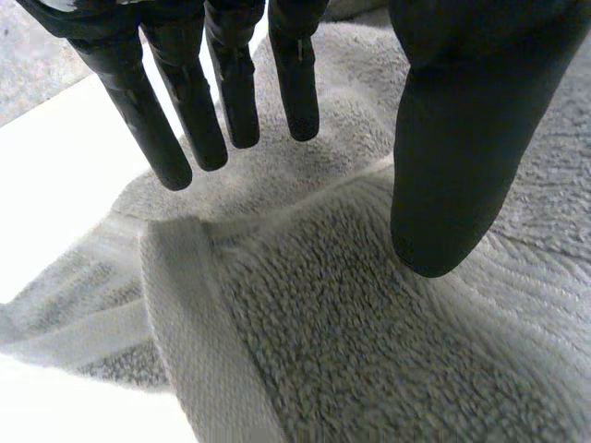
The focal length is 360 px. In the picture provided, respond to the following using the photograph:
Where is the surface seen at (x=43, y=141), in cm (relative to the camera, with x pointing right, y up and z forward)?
(-32.7, 10.8, 46.5)

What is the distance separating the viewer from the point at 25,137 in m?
0.499

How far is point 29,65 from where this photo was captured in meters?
0.558

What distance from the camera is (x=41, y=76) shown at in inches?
22.52

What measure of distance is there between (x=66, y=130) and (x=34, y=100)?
18.6 centimetres

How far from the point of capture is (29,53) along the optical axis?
552 mm

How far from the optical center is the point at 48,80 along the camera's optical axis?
57.9 cm

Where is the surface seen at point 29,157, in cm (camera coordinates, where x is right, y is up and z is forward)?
(-33.3, 8.4, 44.7)

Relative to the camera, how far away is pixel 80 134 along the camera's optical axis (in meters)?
0.446

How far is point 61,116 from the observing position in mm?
507

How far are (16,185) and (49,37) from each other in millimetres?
293

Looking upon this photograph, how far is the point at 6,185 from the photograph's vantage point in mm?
415

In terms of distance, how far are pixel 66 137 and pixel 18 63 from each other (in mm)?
216
